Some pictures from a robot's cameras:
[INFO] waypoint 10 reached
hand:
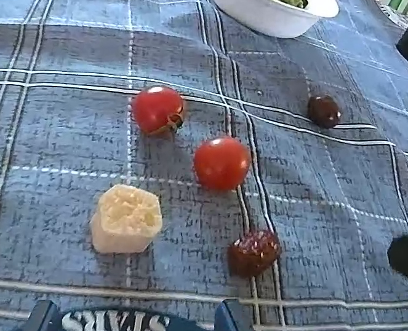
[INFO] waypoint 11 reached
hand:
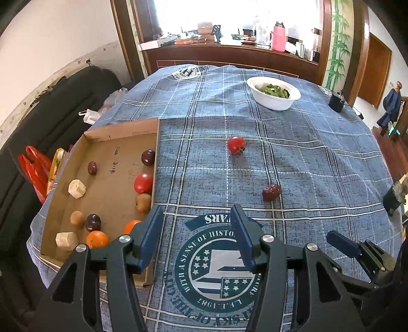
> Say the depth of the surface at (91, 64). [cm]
85.5
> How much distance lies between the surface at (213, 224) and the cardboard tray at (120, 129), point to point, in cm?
27.9
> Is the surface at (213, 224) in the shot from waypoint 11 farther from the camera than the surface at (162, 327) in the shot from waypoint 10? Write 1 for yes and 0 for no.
1
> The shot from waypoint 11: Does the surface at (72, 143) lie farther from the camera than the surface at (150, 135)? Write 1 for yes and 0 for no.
1
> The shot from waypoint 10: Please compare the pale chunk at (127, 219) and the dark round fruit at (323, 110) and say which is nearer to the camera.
pale chunk
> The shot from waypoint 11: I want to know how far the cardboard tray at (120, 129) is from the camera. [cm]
31.9
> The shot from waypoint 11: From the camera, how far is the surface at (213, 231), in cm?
19.7
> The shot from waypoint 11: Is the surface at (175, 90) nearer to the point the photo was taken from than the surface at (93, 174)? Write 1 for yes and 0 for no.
0
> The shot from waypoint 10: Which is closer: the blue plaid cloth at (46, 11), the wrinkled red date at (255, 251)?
wrinkled red date
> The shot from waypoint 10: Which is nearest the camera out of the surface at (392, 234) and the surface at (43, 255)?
surface at (43, 255)
